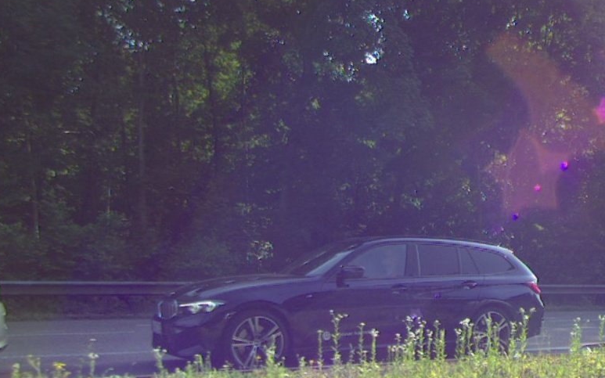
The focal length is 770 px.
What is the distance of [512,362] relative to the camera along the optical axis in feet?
22.8

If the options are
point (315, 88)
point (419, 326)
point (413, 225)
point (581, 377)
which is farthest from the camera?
point (413, 225)

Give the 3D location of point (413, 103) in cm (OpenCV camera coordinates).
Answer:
(317, -233, 2199)

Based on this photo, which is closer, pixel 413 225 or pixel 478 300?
pixel 478 300

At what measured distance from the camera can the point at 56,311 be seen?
56.5 feet

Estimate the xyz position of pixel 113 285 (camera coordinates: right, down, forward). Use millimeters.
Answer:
(-4084, 2091, 18185)

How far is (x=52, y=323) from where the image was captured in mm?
14253

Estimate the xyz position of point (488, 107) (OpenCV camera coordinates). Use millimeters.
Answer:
(5779, -2470, 23661)

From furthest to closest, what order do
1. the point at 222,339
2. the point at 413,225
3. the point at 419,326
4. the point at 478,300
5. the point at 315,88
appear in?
the point at 413,225
the point at 315,88
the point at 478,300
the point at 222,339
the point at 419,326

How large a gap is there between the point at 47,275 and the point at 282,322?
11.1 metres

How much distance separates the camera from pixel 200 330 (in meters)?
7.80

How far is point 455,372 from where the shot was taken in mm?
6561

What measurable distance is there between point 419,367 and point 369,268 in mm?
3380

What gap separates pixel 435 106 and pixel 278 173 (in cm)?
526

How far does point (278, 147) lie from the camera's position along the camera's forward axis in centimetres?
2387

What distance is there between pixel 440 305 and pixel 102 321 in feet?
26.4

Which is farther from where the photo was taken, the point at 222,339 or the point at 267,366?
the point at 222,339

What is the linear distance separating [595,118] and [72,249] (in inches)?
666

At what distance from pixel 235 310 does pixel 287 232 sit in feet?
53.2

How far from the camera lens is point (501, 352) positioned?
760 centimetres

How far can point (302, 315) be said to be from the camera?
8.02 metres

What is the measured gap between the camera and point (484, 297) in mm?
9172

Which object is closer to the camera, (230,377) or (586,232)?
(230,377)
